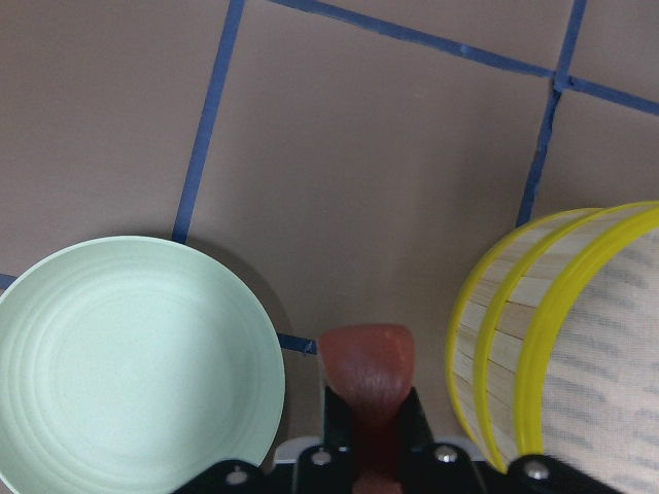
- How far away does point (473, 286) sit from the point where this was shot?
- approx. 34.4 cm
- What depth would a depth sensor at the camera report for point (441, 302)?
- approx. 36.2 cm
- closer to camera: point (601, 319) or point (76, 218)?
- point (601, 319)
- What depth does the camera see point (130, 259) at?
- approx. 32.1 cm
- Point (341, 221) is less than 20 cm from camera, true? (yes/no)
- no
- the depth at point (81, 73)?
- approx. 32.9 cm
